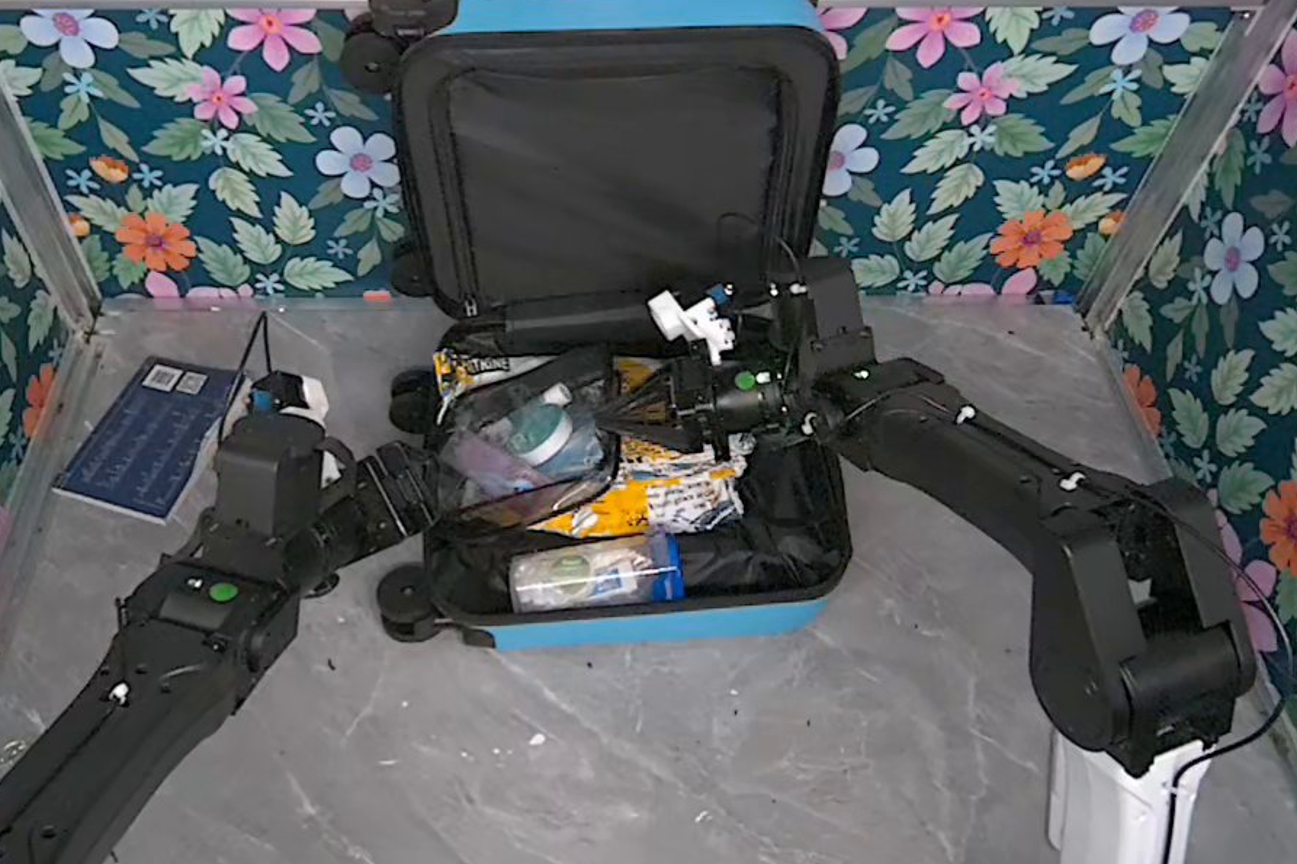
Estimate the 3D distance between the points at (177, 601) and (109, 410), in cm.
58.8
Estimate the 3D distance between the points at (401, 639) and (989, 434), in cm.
53.4
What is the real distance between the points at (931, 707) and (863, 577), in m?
0.135
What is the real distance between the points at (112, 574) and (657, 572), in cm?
51.5
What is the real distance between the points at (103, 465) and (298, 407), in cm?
41.8
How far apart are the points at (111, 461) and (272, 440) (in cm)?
51.4
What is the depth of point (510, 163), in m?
0.938
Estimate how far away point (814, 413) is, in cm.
74.7
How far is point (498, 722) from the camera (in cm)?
91.7
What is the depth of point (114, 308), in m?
1.248
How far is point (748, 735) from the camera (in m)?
0.907
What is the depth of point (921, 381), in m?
0.732
